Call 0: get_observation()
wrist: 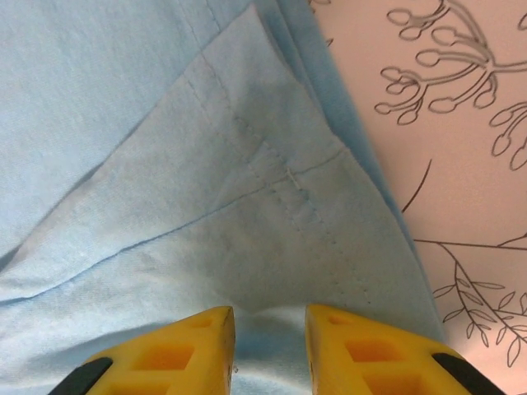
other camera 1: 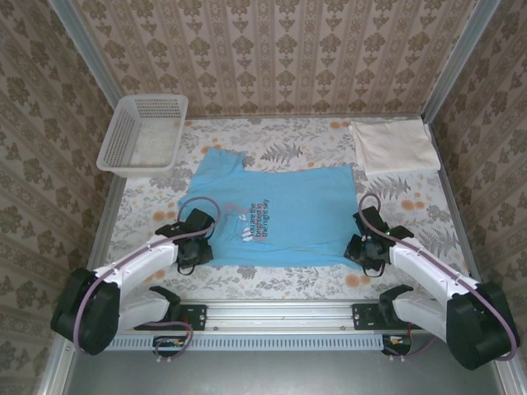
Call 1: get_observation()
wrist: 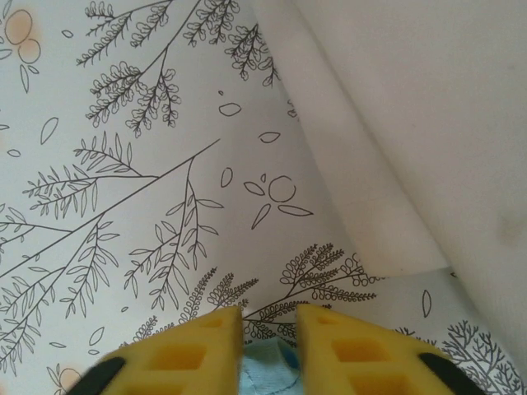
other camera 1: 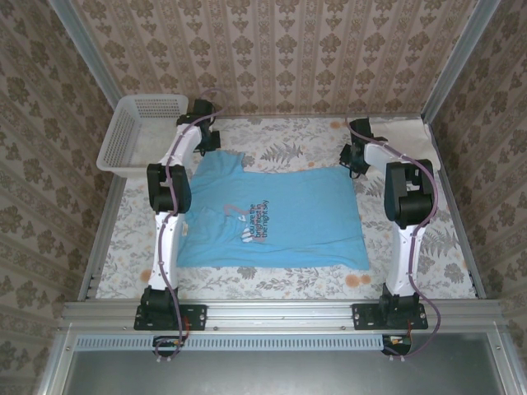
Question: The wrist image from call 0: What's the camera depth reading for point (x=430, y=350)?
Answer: 6.4 centimeters

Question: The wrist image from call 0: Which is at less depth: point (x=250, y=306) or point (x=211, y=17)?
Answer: point (x=211, y=17)

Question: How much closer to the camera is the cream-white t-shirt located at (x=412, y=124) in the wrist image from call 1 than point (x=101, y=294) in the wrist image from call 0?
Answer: 3.6 centimeters

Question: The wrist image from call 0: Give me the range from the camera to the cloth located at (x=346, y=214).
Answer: 8.6 centimeters

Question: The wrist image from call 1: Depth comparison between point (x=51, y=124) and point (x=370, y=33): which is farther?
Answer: point (x=51, y=124)

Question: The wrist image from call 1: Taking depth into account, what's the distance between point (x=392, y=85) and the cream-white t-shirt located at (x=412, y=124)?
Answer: 1.0 centimeters

